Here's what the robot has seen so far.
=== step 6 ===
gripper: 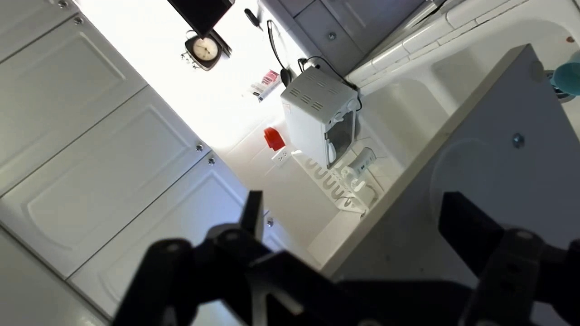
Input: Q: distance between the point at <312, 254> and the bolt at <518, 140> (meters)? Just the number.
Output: 1.692
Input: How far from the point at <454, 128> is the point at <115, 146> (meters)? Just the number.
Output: 1.311
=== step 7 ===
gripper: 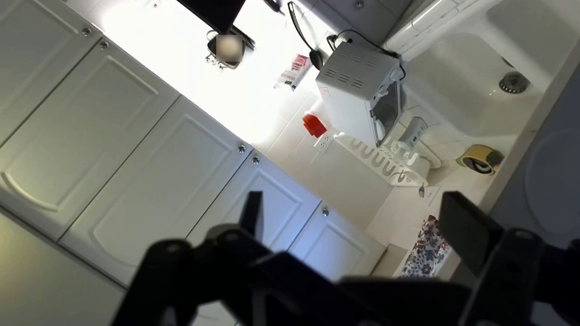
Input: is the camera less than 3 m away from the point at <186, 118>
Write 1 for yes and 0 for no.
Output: 1
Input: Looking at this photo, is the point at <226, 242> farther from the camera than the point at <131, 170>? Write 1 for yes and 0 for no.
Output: 0
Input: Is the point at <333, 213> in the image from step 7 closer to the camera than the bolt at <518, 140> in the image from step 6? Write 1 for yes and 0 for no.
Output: 0
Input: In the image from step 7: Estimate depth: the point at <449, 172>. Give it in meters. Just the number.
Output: 1.511
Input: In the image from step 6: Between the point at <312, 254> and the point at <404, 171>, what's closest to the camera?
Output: point at <404, 171>
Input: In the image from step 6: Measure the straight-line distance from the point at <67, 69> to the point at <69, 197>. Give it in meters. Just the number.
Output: 0.459
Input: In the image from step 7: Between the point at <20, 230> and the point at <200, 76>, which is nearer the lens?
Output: point at <20, 230>
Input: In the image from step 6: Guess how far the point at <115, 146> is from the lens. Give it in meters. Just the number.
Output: 1.250
